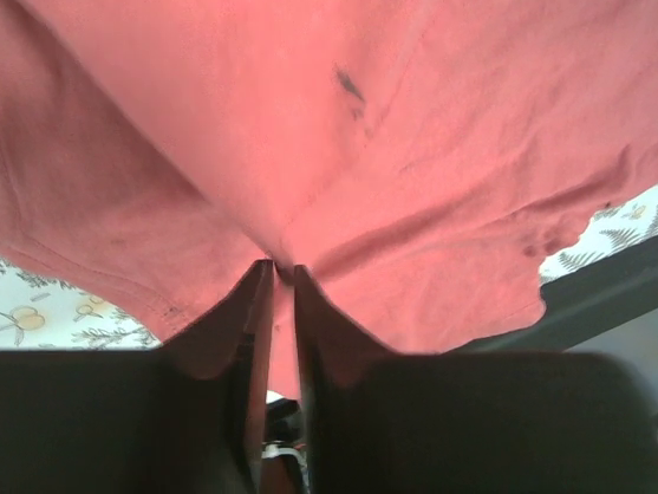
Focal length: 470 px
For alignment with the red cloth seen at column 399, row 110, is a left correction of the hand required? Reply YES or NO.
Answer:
NO
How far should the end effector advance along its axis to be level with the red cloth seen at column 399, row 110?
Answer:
2.9 in
